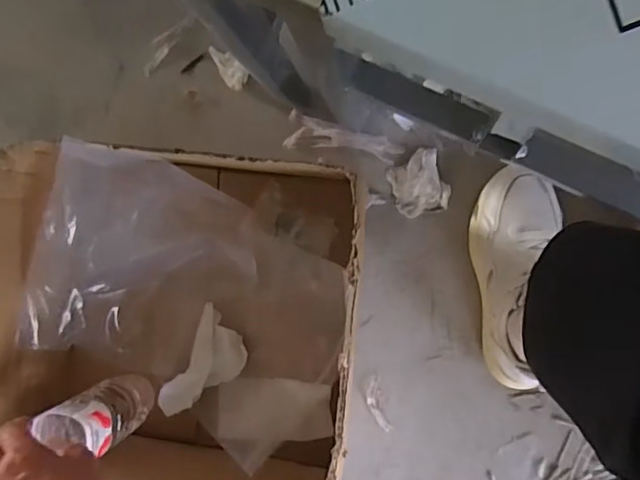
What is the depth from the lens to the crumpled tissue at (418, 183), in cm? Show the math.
Opposite edges: (418, 148), (439, 210)
True size across the line of sight: about 7.9 cm
Apparent size = sqrt((439 - 418)^2 + (210 - 148)^2) = 65 px
Focal length: about 530 px
Depth = focal length * true size / apparent size = 530 * 7.9 / 65 = 64.4 cm
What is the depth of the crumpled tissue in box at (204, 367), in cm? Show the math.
Opposite edges: (220, 314), (166, 416)
True size across the line of sight: about 13.8 cm
Apparent size = sqrt((220 - 166)^2 + (416 - 314)^2) = 115 px
Depth = focal length * true size / apparent size = 530 * 13.8 / 115 = 63.6 cm
